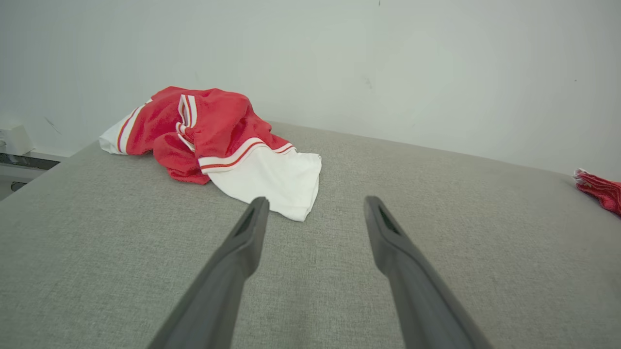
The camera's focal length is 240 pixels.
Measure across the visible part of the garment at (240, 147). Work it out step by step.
True size ≈ 26.6 cm
Opposite edges: (133, 111), (318, 174)
Size in pixels = √((318 - 133)² + (174 - 111)²) = 195 px
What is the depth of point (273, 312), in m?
0.17
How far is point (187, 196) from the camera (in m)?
0.25
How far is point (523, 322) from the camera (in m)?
0.20
